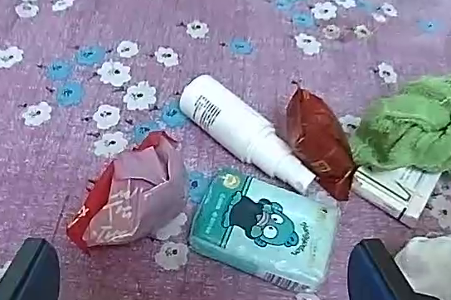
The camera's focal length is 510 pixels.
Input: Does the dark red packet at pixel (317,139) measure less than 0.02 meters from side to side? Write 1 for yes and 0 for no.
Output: 0
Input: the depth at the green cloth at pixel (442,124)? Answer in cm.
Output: approximately 29.4 centimeters
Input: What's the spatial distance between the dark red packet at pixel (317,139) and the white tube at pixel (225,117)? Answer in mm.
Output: approximately 58 millimeters
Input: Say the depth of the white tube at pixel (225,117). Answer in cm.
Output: approximately 31.2 centimeters
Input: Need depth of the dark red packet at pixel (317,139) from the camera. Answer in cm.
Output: approximately 28.9 centimeters
